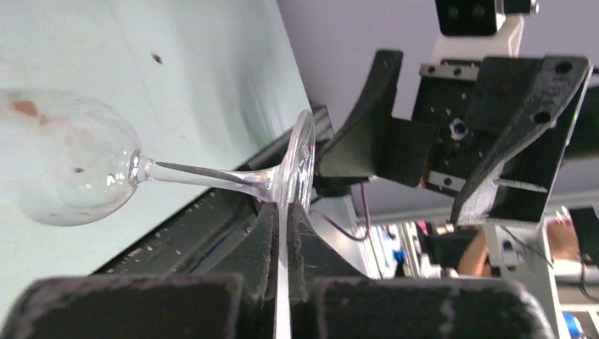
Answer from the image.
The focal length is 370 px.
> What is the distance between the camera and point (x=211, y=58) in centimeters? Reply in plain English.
The range from the camera to point (x=211, y=58) is 51.0 centimeters.
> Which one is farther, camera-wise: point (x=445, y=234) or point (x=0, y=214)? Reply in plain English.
Between point (x=445, y=234) and point (x=0, y=214), the more distant from the lens is point (x=445, y=234).
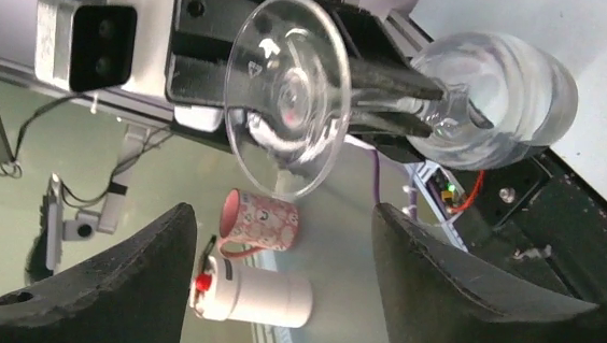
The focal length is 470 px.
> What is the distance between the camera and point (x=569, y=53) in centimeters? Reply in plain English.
The range from the camera to point (x=569, y=53) is 42.8 centimeters.
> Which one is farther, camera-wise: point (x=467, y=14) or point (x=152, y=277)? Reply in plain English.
Between point (x=467, y=14) and point (x=152, y=277), the more distant from the lens is point (x=467, y=14).
